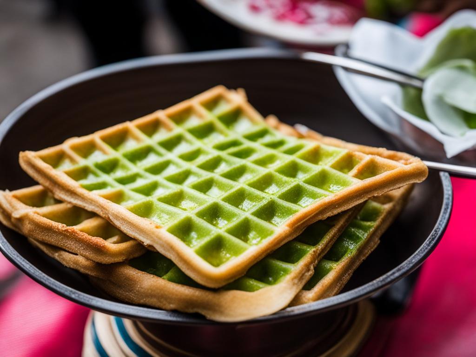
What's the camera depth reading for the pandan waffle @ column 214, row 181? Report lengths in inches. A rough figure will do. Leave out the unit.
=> 13
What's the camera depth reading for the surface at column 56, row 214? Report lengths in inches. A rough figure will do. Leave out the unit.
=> 13
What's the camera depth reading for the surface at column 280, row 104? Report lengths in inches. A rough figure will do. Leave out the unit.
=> 17
